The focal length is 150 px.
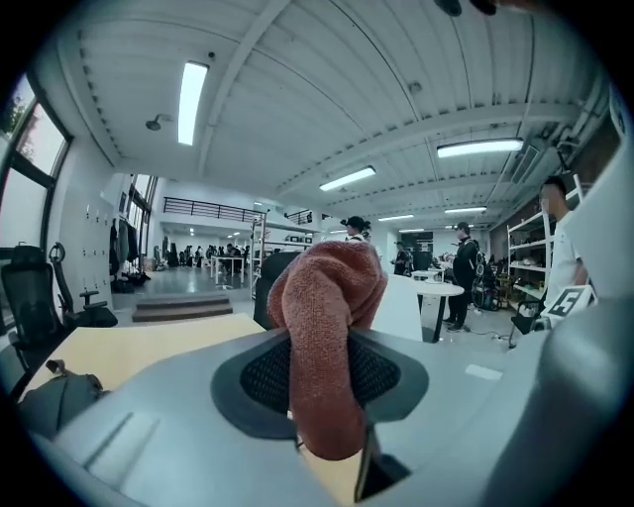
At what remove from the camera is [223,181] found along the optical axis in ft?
9.356

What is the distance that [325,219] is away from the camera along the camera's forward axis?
511.9cm

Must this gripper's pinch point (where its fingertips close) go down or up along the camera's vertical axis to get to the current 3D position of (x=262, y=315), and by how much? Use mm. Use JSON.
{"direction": "down", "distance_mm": 286}

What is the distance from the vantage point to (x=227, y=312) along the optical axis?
7.900 ft

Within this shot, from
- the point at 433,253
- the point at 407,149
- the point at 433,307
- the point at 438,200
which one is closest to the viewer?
the point at 407,149

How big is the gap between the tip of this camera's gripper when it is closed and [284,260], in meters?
0.650

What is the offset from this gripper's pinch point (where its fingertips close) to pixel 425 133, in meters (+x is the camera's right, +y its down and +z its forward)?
(1.383, -1.597, 1.223)

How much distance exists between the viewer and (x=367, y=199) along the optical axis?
4.069 m

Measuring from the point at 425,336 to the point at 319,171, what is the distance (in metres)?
3.299

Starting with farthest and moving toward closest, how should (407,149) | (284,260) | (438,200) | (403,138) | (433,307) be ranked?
(438,200)
(433,307)
(407,149)
(403,138)
(284,260)

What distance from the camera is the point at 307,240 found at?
406.4cm

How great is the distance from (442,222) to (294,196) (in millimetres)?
4908

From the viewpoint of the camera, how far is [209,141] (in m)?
1.559

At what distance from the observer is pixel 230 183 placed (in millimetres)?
2968

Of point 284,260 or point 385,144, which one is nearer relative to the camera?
point 284,260

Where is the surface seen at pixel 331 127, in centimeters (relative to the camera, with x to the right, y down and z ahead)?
(20.8, -176.3, 170.2)

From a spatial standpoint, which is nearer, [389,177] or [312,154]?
[312,154]

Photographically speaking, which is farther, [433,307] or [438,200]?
[438,200]

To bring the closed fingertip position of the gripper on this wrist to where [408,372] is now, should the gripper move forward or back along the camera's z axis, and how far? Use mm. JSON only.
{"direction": "back", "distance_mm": 63}

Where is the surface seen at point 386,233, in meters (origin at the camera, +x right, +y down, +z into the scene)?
(2.424, -0.710, 4.836)

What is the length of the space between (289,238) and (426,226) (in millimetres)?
4537

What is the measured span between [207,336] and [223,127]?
252.9cm

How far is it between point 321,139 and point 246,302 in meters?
3.483

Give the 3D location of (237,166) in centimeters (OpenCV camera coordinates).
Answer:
(-163.7, -180.4, 262.2)

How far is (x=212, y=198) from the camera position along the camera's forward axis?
391.5 cm

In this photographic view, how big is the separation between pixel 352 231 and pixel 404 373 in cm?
175.8

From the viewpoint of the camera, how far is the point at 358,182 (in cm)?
334.2
